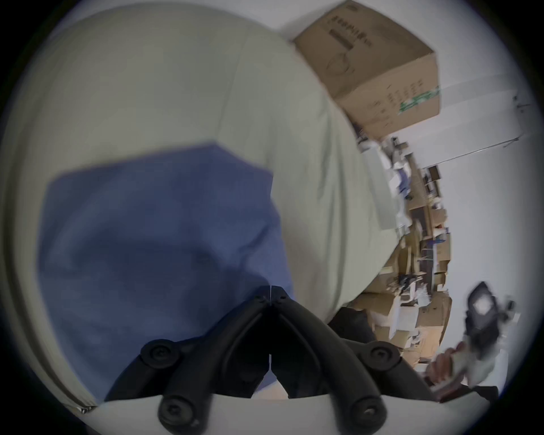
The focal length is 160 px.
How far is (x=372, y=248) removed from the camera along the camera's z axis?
0.366 metres

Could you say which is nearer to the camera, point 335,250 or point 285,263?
point 285,263

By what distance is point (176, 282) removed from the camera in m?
0.111

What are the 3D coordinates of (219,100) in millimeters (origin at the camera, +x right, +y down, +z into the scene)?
(-70, -155, 168)

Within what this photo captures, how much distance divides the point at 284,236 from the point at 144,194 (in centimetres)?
15.1

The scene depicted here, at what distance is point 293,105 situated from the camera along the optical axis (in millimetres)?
276

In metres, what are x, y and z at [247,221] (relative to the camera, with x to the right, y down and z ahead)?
(-0.024, 0.003, 0.154)

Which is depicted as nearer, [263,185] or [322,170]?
[263,185]

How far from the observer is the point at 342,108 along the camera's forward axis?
0.532 metres

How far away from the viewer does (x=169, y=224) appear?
115mm

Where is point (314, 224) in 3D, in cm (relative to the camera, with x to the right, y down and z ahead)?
(6.2, 0.9, 22.8)

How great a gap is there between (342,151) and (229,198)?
0.349 m

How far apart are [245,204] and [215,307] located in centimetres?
10.0

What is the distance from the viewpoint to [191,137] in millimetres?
139

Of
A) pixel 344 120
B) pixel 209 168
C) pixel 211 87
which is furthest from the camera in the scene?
pixel 344 120

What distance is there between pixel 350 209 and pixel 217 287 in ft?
0.969

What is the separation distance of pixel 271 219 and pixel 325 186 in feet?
0.491

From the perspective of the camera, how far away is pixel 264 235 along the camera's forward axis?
0.161 meters

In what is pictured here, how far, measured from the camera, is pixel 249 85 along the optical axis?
0.210 m

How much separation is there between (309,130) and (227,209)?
9.70 inches

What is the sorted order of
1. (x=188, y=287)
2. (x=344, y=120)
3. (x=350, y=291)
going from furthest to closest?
(x=344, y=120) > (x=350, y=291) > (x=188, y=287)

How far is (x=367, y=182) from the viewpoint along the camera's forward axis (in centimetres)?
44.9

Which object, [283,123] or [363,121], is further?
[363,121]
